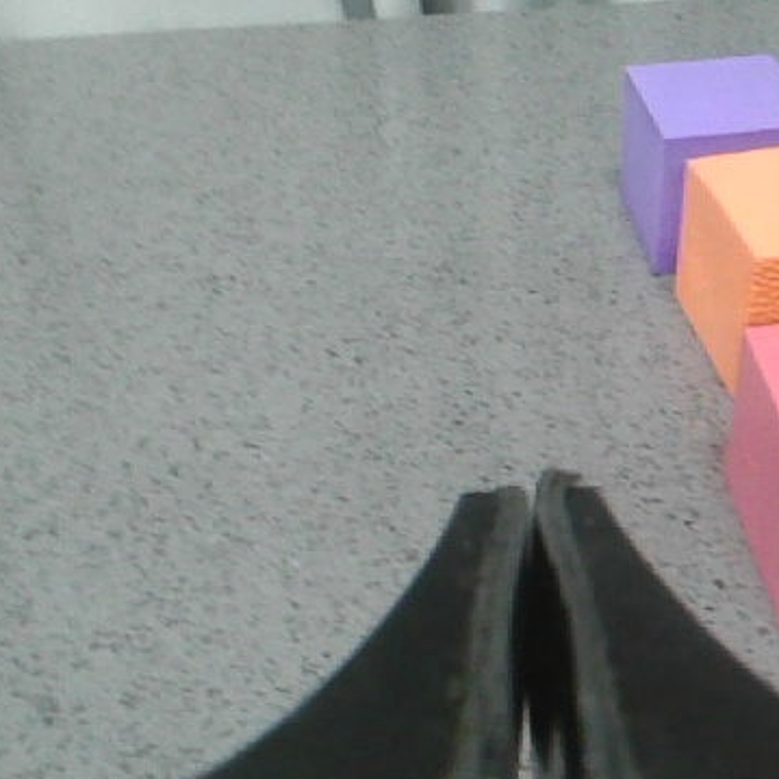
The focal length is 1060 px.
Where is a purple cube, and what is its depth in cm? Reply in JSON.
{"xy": [691, 109], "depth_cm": 39.9}
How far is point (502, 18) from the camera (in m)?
0.619
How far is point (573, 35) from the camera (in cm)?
59.8
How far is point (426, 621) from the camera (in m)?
0.087
